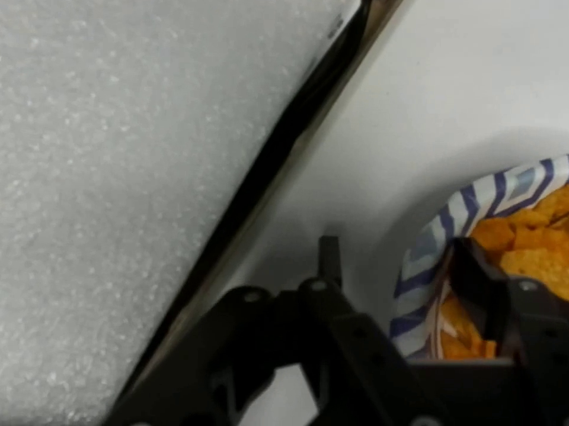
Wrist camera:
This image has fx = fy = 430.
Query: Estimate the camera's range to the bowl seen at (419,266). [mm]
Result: approximately 146 mm
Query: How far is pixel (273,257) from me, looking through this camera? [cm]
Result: approximately 17.0 cm
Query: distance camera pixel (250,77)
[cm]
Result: approximately 13.2 cm
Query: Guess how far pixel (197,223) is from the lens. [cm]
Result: approximately 12.5 cm
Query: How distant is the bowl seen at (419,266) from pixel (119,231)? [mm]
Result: approximately 95 mm
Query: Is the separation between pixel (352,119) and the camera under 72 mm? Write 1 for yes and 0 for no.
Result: 0
